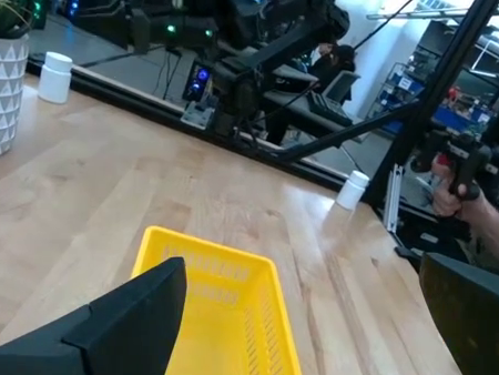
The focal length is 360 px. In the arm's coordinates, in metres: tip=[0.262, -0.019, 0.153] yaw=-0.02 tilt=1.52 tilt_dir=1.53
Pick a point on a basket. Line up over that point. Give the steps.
Basket: at (226, 311)
Going straight down, the gripper lands: below the picture
Offset right in the picture ~ 0.019 m
Offset up in the picture ~ 0.164 m
Picture right, in the arm's axes = (cos(yaw), sin(yaw)) = (cos(-0.02), sin(-0.02)) = (1.000, -0.020)
Picture up, in the arm's axes = (-sin(yaw), cos(yaw)) = (0.020, 1.000)
Move = offset right * picture right + offset up * picture up = 0.019 * (1.000, -0.020) + 0.164 * (0.020, 1.000) = (0.022, 0.164) m
Target = tip + move = (0.262, -0.019) + (0.022, 0.164) = (0.284, 0.145) m
Distance to move = sqrt(0.022**2 + 0.164**2) = 0.165 m
Lined up already (within 0.02 m)? 0.165 >= 0.02, so no
